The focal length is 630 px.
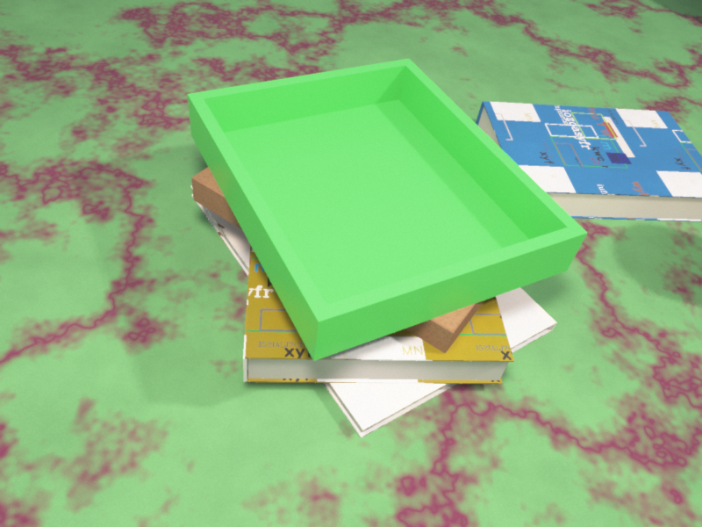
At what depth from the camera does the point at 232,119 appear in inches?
16.77

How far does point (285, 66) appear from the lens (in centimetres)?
60.9

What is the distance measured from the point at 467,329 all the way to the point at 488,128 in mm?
244

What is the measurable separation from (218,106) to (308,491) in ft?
0.813

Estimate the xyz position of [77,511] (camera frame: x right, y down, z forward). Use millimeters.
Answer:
(-133, 120, 304)

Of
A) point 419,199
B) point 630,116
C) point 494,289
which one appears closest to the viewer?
point 494,289

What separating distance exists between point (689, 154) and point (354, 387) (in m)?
0.375

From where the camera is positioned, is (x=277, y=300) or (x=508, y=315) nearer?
(x=277, y=300)

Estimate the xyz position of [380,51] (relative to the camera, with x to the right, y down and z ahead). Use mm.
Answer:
(31, -221, 651)

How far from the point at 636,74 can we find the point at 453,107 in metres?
0.361

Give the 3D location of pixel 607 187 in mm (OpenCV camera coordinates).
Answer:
(201, -59, 489)

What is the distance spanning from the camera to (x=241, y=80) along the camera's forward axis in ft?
1.913

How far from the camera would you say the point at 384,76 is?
0.462 m

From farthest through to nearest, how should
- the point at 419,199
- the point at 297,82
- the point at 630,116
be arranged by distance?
the point at 630,116 → the point at 297,82 → the point at 419,199

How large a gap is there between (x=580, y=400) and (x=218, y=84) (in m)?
0.408

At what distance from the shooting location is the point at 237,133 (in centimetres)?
43.2

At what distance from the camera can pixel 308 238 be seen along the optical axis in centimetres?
36.9

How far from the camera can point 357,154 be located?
43.1 cm

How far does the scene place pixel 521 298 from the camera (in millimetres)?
421

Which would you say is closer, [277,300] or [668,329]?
[277,300]

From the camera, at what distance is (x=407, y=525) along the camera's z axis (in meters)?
0.317

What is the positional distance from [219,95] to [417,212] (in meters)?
0.150

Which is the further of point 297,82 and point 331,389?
point 297,82
